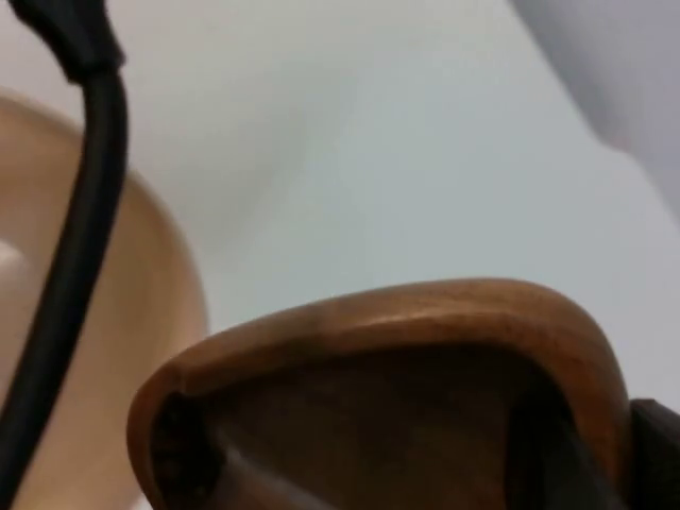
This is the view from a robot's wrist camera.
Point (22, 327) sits 32.3cm from the camera.
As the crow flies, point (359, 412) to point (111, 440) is 25.0cm.
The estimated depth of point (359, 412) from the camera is 13.2cm.
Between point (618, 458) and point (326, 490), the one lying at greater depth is point (326, 490).
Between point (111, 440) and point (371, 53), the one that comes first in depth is point (111, 440).
